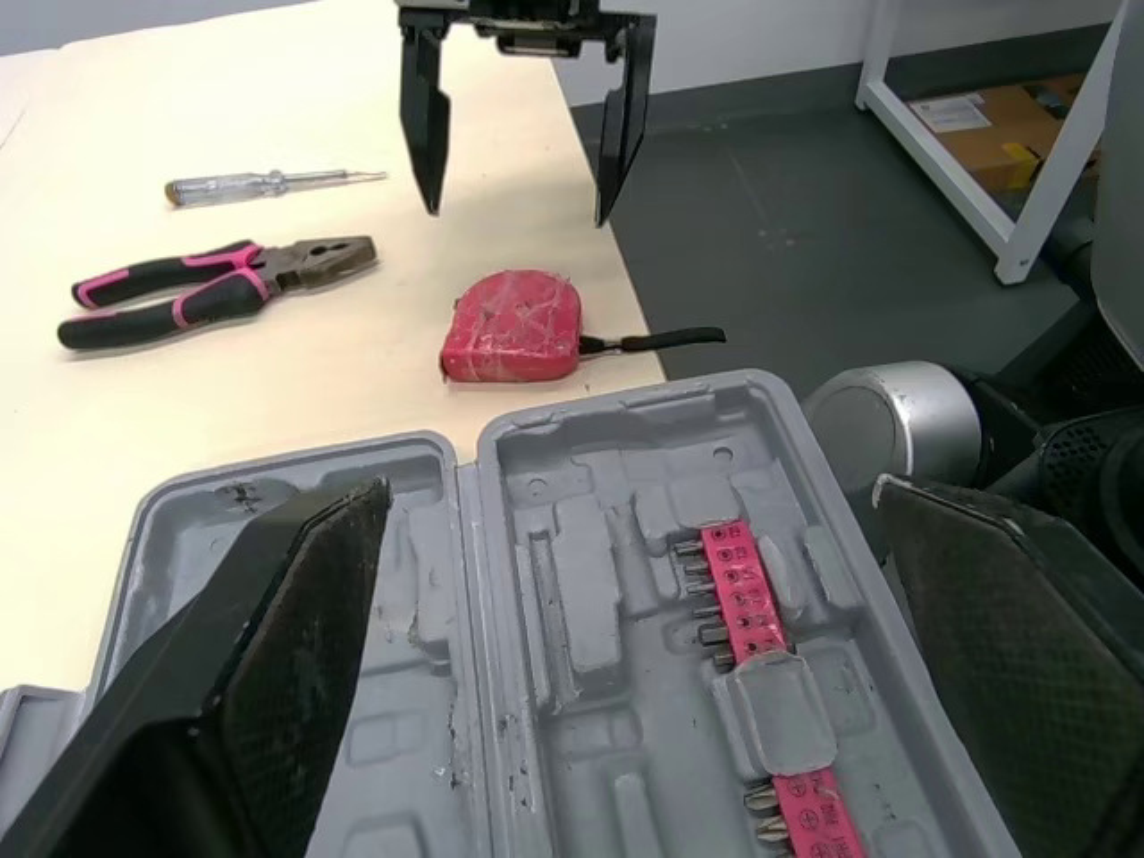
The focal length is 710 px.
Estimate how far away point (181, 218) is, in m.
0.411
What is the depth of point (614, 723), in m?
0.208
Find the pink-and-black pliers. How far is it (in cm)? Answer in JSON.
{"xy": [236, 277], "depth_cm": 34.2}
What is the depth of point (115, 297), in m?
0.360
